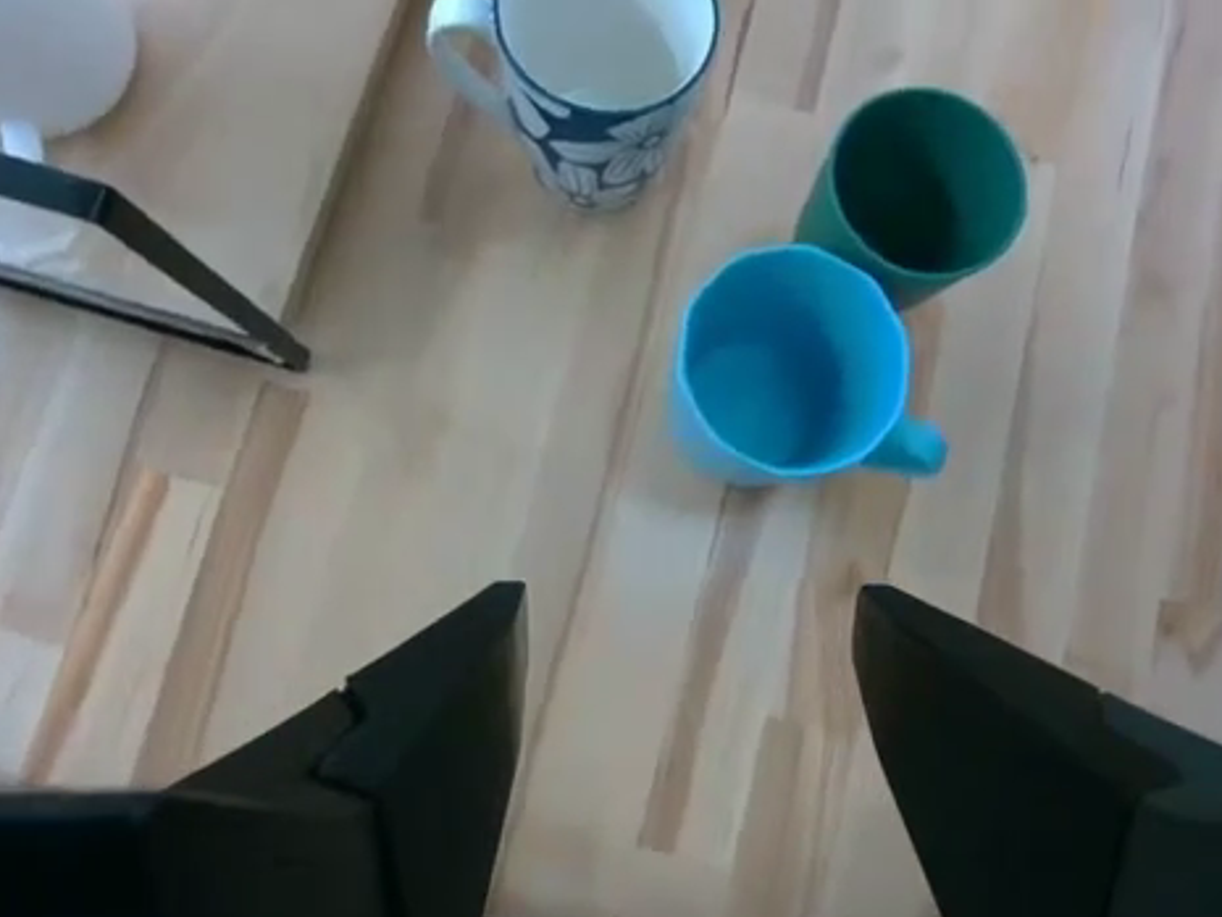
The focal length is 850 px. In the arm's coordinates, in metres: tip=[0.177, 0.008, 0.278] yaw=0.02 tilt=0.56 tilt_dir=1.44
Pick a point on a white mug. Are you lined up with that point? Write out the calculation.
White mug: pixel (17, 56)
Going straight down, the gripper lands at: (583, 642)
Gap right in the picture: about -0.208 m
Gap up in the picture: about 0.202 m
Picture right, in the arm's axes = (cos(yaw), sin(yaw)) = (cos(0.02), sin(0.02)) = (1.000, 0.020)
Picture up, in the arm's axes = (-sin(yaw), cos(yaw)) = (-0.020, 1.000)
Move = gap right * picture right + gap up * picture up = -0.208 * (1.000, 0.020) + 0.202 * (-0.020, 1.000) = (-0.212, 0.198) m
Target = tip + move = (0.177, 0.008) + (-0.212, 0.198) = (-0.035, 0.206) m
Length of the move = sqrt((-0.212)^2 + 0.198^2) = 0.290 m
Lined up (within 0.02 m)? 0.290 >= 0.02, so no
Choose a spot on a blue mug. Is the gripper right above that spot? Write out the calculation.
Blue mug: pixel (794, 361)
Going straight down, the gripper lands at: (583, 642)
Gap right in the picture: about 0.097 m
Gap up in the picture: about 0.127 m
Picture right, in the arm's axes = (cos(yaw), sin(yaw)) = (cos(0.02), sin(0.02)) = (1.000, 0.020)
Picture up, in the arm's axes = (-sin(yaw), cos(yaw)) = (-0.020, 1.000)
Move = gap right * picture right + gap up * picture up = 0.097 * (1.000, 0.020) + 0.127 * (-0.020, 1.000) = (0.094, 0.129) m
Target = tip + move = (0.177, 0.008) + (0.094, 0.129) = (0.271, 0.137) m
Length of the move = sqrt(0.094^2 + 0.129^2) = 0.160 m
Lined up (within 0.02 m)? 0.160 >= 0.02, so no
